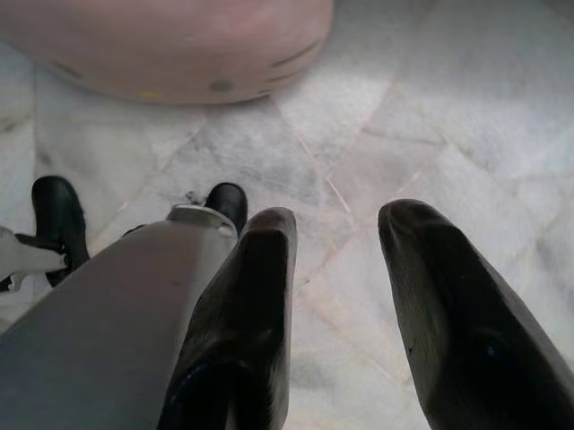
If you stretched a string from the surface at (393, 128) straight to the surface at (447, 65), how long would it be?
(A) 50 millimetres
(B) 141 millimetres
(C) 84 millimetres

B

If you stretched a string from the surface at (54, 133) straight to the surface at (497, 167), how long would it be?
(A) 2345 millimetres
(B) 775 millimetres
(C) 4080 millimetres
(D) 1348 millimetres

B

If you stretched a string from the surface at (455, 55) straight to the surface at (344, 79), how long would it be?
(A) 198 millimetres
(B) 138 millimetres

A

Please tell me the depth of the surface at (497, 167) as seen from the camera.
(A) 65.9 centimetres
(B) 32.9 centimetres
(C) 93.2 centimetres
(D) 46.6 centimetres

A

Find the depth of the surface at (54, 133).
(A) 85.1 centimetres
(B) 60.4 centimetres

B

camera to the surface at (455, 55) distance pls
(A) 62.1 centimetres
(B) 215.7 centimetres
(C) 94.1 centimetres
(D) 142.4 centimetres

A

